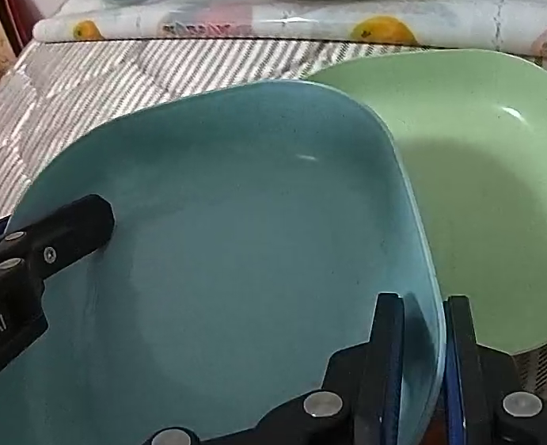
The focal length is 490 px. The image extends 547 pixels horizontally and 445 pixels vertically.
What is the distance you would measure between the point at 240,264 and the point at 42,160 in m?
0.221

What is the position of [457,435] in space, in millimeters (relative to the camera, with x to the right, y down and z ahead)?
(29, 37, 73)

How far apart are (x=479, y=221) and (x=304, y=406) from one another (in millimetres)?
137

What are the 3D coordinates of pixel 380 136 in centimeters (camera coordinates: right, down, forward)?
(3.1, -2.5, 14.0)

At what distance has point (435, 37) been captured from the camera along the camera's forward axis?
0.236 meters

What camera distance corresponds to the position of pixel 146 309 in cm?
16.9

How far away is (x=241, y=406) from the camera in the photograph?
144 millimetres

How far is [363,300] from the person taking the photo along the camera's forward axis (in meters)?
0.142

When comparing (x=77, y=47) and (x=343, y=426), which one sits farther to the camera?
(x=77, y=47)

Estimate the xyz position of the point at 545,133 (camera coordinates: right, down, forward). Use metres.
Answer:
(0.116, -0.038, 0.185)

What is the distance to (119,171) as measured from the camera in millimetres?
186

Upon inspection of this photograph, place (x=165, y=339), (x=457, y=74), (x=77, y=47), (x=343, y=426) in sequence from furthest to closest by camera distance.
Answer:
(x=77, y=47)
(x=457, y=74)
(x=165, y=339)
(x=343, y=426)

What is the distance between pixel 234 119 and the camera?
17.6 cm

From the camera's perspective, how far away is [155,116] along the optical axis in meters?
0.177

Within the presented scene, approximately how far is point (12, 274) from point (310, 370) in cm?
9.4

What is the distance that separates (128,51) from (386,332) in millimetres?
319

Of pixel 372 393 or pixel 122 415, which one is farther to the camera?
pixel 122 415

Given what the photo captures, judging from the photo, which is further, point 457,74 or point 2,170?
point 2,170

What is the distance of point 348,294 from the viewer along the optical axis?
0.479 ft

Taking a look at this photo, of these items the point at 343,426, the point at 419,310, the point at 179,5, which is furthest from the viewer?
the point at 179,5

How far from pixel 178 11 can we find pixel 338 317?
0.253 metres

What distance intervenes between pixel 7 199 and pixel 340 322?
27.0 centimetres

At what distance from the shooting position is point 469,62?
20.1 centimetres
